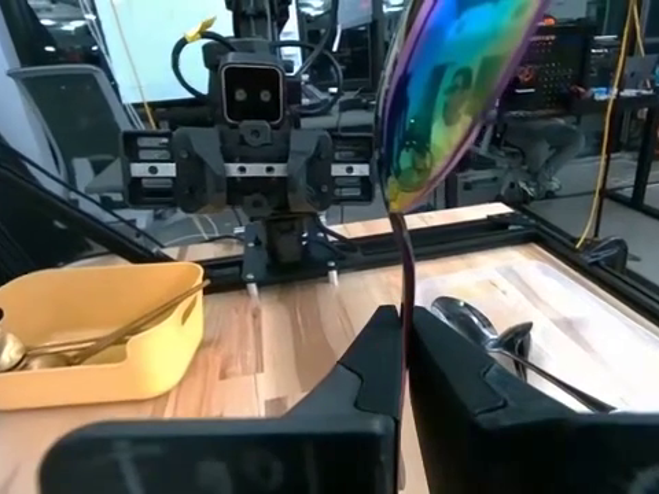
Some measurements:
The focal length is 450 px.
**Question:** How far from the camera would you say the iridescent spoon at (446, 88) is (cm)? A rough figure will do. Tell me briefly.
**Answer:** The depth is 7 cm.

**Question:** Let me check the distance from the iridescent spoon at (446, 88) to the surface at (577, 74). In cm, please. A rough figure will do. Tell me briefly.
**Answer:** About 250 cm apart.

**Question:** Please verify whether the lens is less than 110 cm from the surface at (148, 65). Write 1 for yes and 0 for no.
**Answer:** 0

**Question:** does the camera sit more than 700 cm from the surface at (538, 137)
Write 1 for yes and 0 for no.
**Answer:** 0

**Question:** Can you tell how far the surface at (107, 128) is from the camera (cm)? A rough figure will do. Tell me briefly.
**Answer:** About 192 cm.

